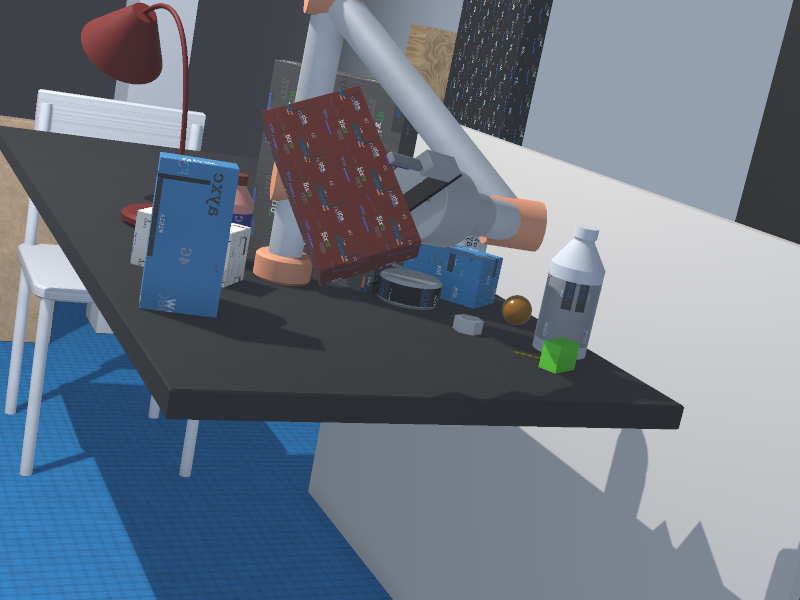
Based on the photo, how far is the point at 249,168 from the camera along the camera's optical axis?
241.6 cm

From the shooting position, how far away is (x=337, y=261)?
103.2cm

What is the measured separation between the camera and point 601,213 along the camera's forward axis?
1882 mm

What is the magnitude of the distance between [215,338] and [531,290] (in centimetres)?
93.8

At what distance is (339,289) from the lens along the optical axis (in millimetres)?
1538

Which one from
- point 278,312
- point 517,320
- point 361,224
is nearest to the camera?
point 361,224

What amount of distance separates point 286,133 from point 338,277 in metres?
0.145

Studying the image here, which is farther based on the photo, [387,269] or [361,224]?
[387,269]

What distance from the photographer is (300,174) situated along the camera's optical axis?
106.2 centimetres

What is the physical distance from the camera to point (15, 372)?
2993mm

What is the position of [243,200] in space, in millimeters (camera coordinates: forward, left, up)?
(1535, 209, 133)

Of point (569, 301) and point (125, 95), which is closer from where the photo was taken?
point (569, 301)

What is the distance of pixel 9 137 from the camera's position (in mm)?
2216

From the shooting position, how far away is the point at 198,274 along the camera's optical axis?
1277 mm

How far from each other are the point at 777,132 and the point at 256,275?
4.908ft

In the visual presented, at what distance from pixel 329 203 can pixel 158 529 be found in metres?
1.686

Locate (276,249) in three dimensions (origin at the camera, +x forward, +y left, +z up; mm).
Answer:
(1504, 161, 66)
